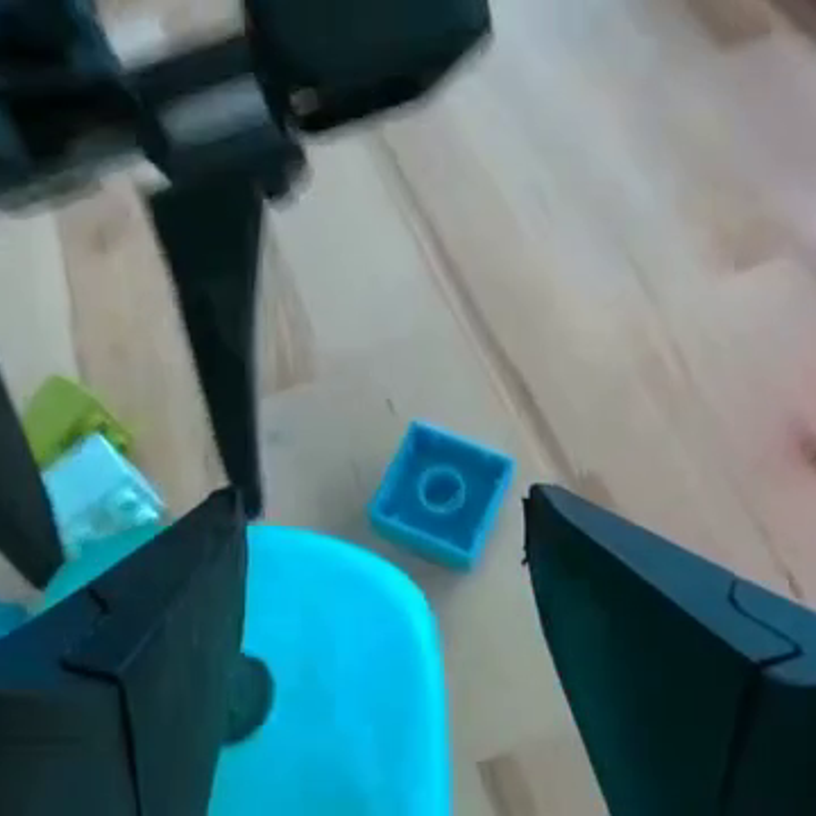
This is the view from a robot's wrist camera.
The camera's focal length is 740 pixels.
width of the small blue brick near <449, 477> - 3.3 cm.
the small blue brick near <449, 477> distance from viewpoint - 21.2 cm.
